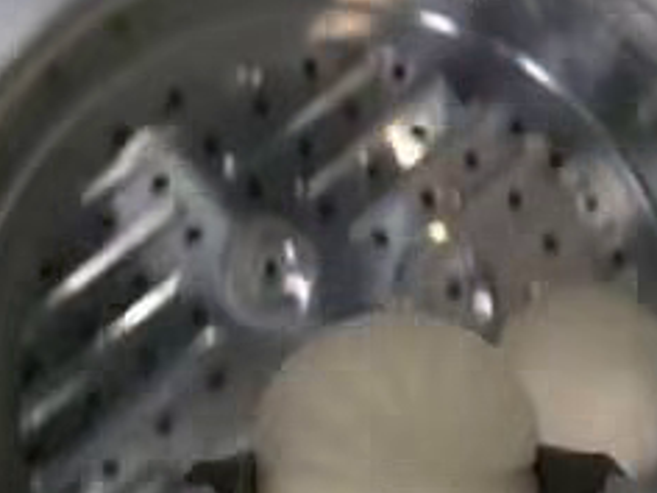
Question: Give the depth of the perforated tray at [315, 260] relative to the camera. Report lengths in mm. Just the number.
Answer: 349

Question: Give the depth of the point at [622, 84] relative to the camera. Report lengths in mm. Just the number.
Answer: 330

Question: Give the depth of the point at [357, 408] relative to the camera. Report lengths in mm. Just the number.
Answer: 239

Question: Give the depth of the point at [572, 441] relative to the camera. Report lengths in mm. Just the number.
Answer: 328

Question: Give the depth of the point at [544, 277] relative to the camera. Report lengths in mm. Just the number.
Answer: 360

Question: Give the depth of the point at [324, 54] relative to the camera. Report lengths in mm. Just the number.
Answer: 354

